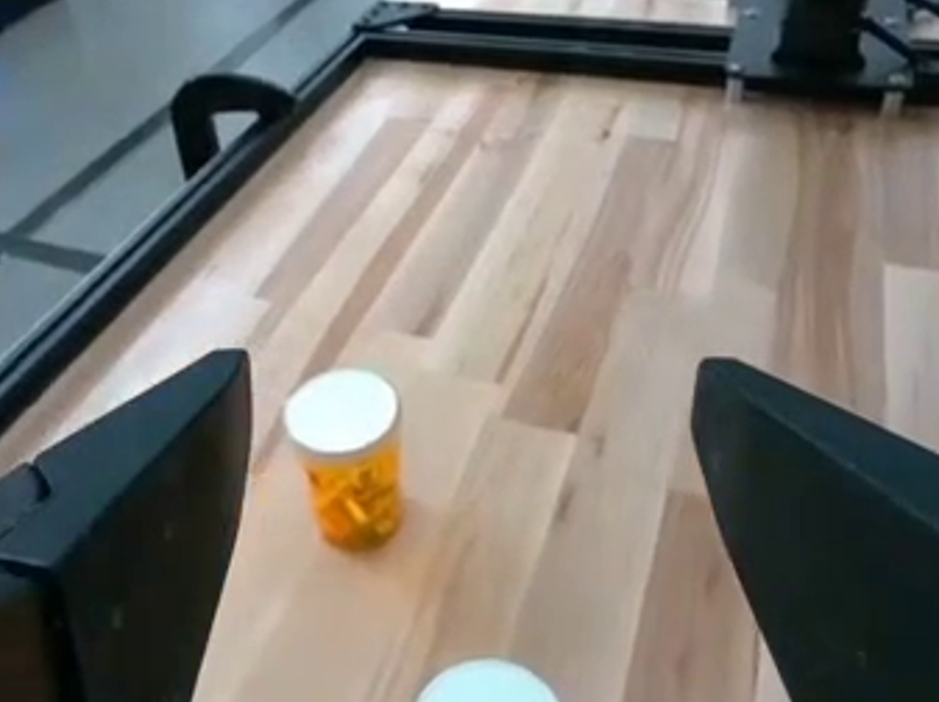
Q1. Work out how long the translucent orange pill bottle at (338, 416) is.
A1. 7.5 centimeters

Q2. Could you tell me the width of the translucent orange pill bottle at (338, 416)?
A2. 3.9 centimeters

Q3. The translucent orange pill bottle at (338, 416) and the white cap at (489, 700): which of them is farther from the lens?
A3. the translucent orange pill bottle

